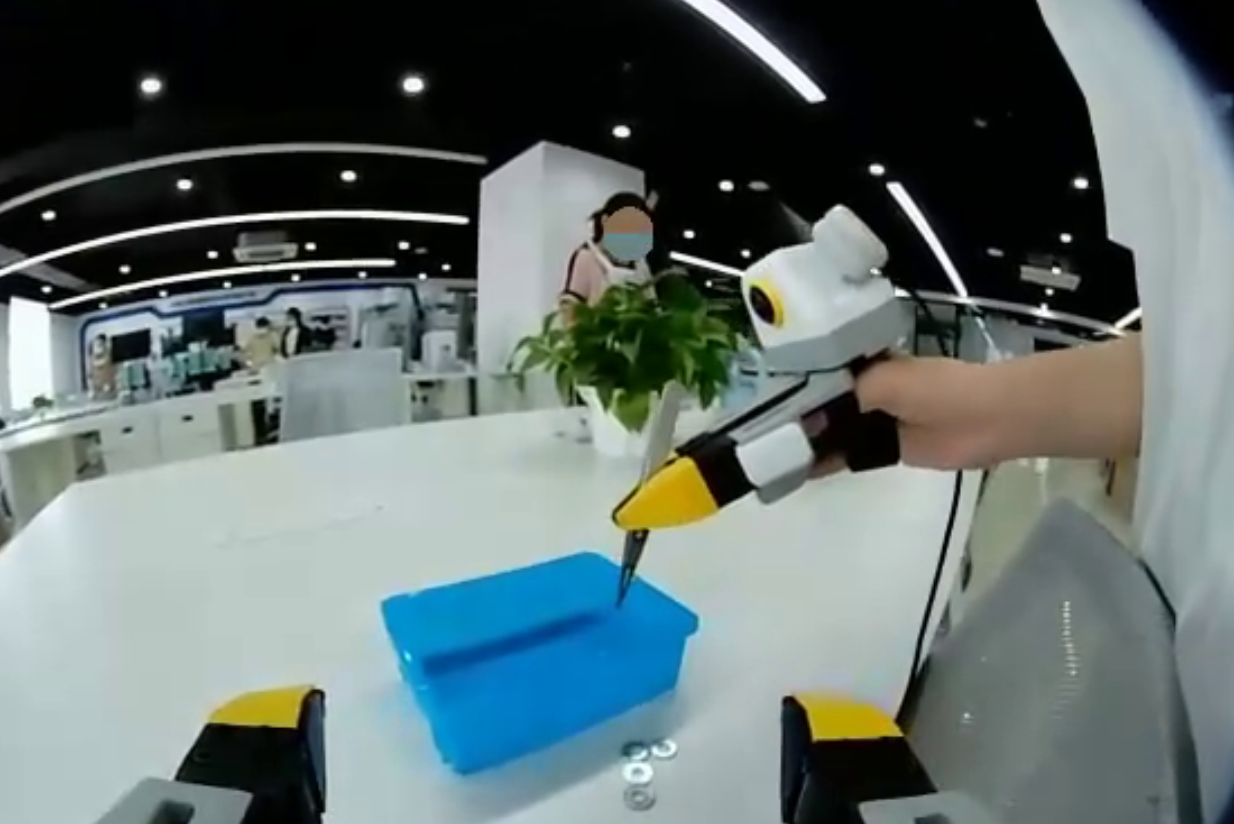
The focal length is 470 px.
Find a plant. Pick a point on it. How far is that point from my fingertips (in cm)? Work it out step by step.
Where the fingertips would meet: at (571, 691), depth ~ 11.6 cm
Plant: at (654, 333), depth ~ 73.1 cm
Forward = object depth - fingertip depth = 73.1 - 11.6 = 61.5 cm
Right of the fingertips ~ 15.1 cm
Down from the fingertips ~ -27.8 cm
Total distance = sqrt(forward**2 + right**2 + down**2) = sqrt(61.5**2 + 15.1**2 + (-27.8)**2) = 69.2 cm
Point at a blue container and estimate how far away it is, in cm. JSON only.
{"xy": [519, 658], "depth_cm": 31.3}
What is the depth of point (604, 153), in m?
3.18
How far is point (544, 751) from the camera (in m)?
0.23
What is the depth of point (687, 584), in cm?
42.0
